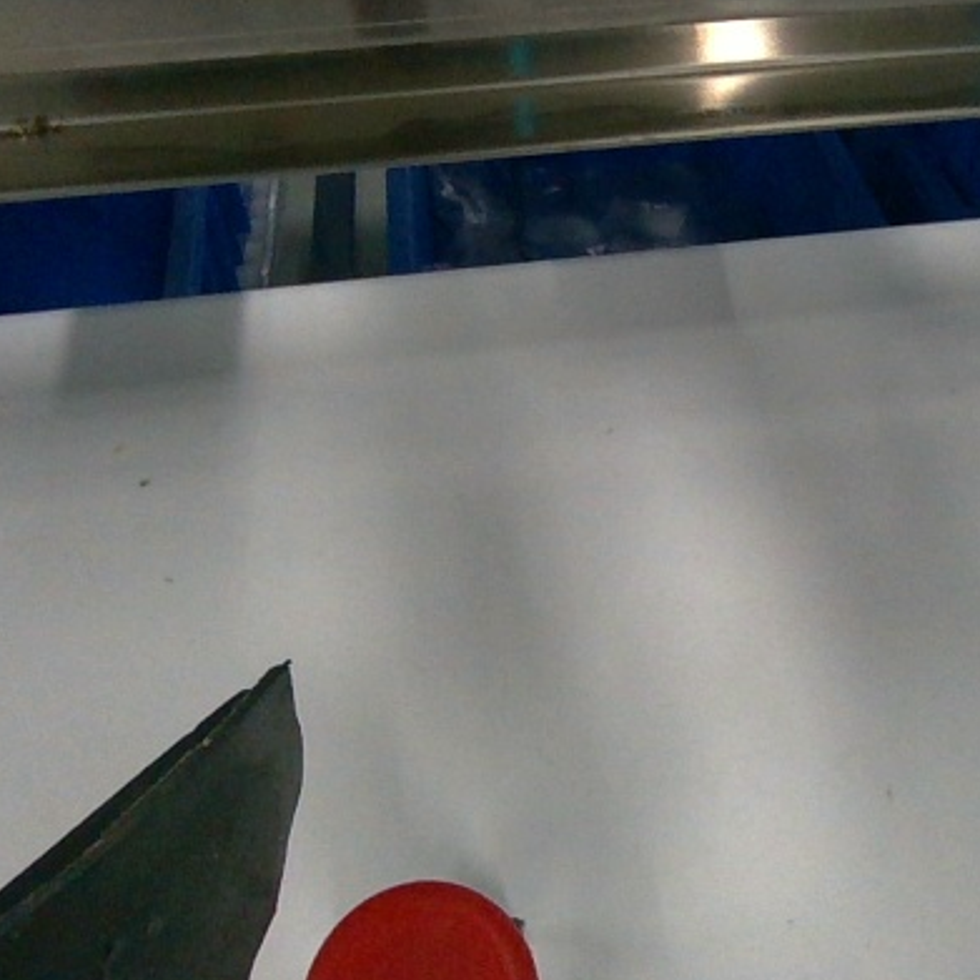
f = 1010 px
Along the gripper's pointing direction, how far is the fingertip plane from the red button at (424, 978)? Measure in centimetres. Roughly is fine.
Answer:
2 centimetres
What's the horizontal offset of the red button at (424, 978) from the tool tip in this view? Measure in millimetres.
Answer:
left by 38 millimetres
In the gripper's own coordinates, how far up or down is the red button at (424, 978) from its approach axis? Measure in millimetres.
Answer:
down by 73 millimetres
